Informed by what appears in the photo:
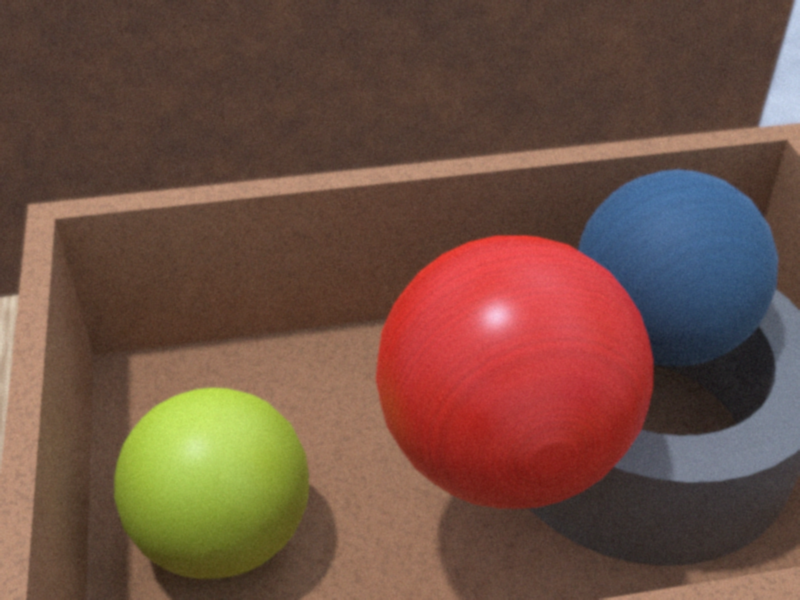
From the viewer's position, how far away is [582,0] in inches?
32.67

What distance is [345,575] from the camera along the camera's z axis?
364 mm

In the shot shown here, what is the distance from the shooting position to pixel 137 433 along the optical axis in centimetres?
33.9

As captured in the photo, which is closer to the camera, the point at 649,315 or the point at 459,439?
the point at 459,439

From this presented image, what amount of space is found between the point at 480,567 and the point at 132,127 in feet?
1.821

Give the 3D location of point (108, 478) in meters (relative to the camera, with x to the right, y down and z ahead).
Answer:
(-0.106, 0.065, 0.392)

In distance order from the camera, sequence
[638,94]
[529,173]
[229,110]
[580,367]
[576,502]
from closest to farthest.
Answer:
[580,367], [576,502], [529,173], [229,110], [638,94]

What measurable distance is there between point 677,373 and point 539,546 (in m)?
0.102

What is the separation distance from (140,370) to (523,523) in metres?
0.164

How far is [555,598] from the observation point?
1.174 ft

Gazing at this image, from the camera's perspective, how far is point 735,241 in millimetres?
337

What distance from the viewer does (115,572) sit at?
1.194ft

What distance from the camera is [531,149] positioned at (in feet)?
3.021

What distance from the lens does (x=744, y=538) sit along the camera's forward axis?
0.367 meters

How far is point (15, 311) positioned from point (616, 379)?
0.932 ft

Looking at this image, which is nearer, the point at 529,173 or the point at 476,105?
the point at 529,173

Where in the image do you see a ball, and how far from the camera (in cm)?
(687, 261), 33.5 cm

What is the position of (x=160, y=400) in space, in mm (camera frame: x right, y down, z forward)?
(-93, 39, 419)
